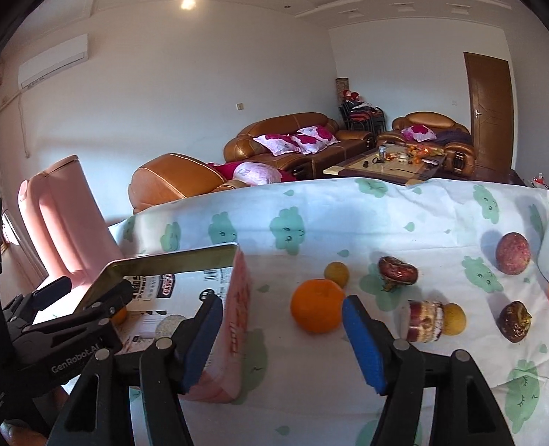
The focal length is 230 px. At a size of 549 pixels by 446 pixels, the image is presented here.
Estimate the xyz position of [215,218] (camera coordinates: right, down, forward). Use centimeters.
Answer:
(-8.3, -0.6, 31.1)

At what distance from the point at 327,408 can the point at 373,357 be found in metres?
0.088

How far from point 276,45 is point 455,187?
12.051 feet

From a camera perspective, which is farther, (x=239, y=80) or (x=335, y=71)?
(x=335, y=71)

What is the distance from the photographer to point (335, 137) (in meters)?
3.237

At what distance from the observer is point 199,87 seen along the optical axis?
218.3 centimetres

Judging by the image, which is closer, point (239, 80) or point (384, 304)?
point (384, 304)

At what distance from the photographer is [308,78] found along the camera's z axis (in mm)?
3302

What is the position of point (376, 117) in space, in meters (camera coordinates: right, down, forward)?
(1.772, -1.907, 3.408)

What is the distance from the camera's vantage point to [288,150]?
7.603ft

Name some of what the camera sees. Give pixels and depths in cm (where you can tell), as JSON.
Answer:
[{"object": "tin", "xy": [238, 318], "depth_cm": 17.4}, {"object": "loose orange", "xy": [317, 306], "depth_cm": 16.3}, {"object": "purple passion fruit", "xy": [513, 252]}]

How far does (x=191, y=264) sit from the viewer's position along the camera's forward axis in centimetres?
25.5

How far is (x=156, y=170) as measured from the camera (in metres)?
1.168

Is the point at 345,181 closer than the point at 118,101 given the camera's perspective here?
Yes

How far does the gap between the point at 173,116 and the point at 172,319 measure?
2.506 meters

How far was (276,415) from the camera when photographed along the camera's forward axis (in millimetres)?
111

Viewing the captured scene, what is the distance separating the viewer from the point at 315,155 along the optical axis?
240.1cm

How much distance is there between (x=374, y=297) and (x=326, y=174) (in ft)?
5.077
